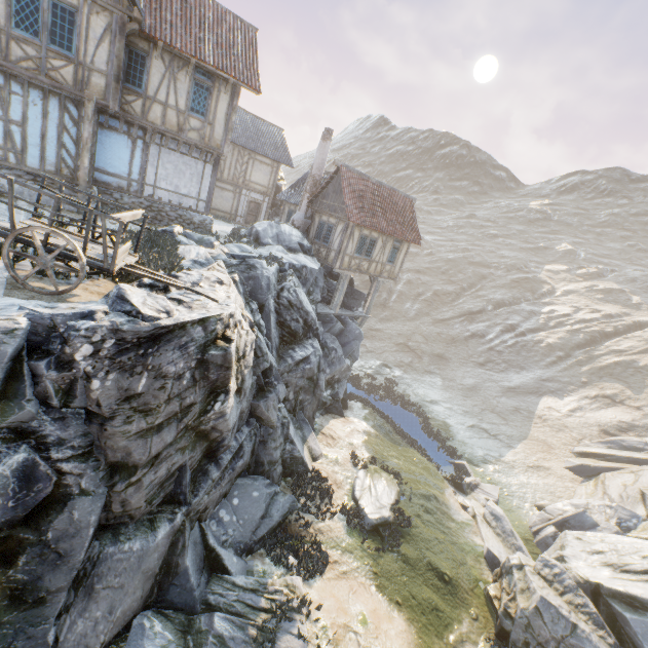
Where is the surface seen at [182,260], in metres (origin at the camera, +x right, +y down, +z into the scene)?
(-4.47, -2.01, 10.35)

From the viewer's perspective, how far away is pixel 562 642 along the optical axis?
32.8 ft

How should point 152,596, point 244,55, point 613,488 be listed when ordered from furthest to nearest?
point 613,488
point 244,55
point 152,596

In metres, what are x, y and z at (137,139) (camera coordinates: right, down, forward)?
(-8.11, -8.02, 14.23)

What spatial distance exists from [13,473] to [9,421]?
2.52 feet

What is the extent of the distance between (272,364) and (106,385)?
5983mm

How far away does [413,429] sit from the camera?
24.7m

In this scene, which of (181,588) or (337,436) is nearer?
(181,588)

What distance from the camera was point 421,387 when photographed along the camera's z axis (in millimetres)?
31288

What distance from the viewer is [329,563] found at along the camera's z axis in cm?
1083

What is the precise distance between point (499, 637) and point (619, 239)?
8826cm

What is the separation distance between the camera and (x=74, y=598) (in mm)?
5815

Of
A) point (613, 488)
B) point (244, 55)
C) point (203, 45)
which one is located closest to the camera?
point (203, 45)

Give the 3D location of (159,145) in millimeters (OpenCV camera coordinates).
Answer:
(-7368, -8010, 14701)

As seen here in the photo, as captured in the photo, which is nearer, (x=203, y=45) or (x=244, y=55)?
(x=203, y=45)

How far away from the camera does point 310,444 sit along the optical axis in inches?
596

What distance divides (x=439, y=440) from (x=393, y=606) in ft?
48.3

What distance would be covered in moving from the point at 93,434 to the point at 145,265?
4.69 m

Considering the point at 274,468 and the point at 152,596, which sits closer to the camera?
the point at 152,596

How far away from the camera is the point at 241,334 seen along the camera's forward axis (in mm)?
7799

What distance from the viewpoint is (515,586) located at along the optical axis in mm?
11834

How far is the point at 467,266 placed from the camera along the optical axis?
54.9m

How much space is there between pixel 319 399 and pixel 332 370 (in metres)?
2.67
